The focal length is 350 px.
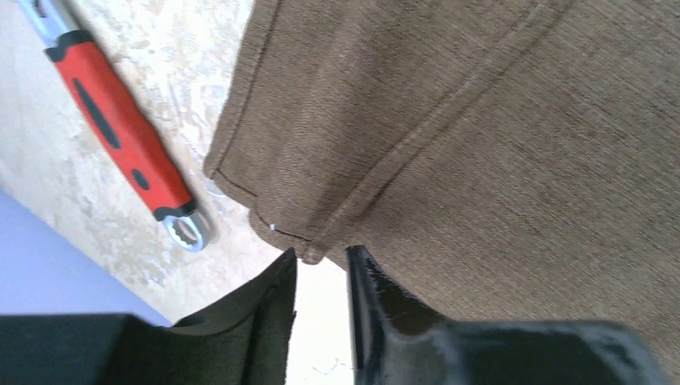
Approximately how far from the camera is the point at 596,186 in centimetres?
11.7

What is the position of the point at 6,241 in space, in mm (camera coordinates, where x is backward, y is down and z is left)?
(-350, 46, 347)

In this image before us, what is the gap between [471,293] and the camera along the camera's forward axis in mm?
161

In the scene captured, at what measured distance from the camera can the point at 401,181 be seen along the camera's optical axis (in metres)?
0.144

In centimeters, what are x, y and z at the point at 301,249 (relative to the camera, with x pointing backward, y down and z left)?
(-16.3, 2.5, 2.0)

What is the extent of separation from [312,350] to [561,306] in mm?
167

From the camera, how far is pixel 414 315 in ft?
0.249

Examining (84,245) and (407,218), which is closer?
(407,218)

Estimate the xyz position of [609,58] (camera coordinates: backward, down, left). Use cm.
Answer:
(-9.8, -4.0, -7.6)

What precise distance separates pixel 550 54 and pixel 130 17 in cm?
18.0

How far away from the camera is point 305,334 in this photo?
0.789ft

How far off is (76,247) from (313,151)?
1.048ft

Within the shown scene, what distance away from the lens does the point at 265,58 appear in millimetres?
144

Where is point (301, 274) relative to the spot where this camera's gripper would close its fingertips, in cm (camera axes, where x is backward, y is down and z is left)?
(-6.0, 2.3, 1.9)

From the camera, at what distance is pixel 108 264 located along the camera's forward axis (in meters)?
0.317

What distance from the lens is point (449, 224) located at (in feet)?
0.485

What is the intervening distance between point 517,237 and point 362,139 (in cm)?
7.4

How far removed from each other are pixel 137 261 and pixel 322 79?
0.256 m

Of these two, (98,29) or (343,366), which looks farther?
(343,366)

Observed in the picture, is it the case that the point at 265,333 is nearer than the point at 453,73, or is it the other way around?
the point at 265,333

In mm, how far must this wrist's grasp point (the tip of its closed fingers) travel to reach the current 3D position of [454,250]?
57

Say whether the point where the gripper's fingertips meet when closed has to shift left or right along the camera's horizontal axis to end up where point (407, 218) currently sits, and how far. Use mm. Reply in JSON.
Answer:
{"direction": "right", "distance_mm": 35}

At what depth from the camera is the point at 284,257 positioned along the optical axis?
0.417ft

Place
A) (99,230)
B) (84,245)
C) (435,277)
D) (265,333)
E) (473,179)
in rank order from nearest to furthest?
(265,333)
(473,179)
(435,277)
(99,230)
(84,245)

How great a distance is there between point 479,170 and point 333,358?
6.88 inches

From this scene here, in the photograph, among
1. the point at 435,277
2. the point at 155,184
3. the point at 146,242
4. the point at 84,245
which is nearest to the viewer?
the point at 435,277

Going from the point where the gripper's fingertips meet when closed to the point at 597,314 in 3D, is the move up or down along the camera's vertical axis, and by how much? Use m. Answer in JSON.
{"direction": "down", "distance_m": 0.024}
